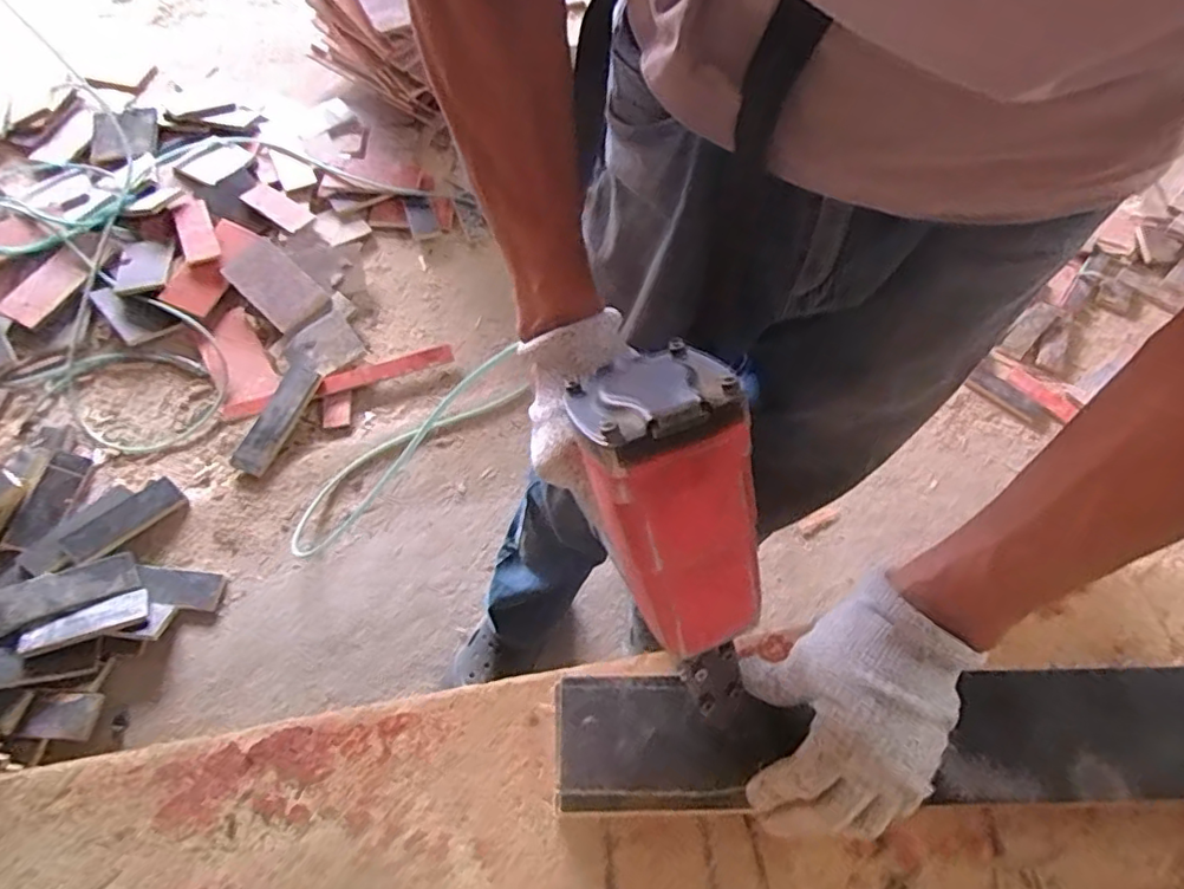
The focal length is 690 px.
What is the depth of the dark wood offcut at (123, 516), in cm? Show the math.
Endpoints: (66, 560), (178, 487)
Real span ≈ 23.0 cm
Span in pixels = √((178 - 66)² + (560 - 487)²) = 134 px
Depth = focal length · real span / span in pixels = 690 · 23.0 / 134 = 118.4 cm
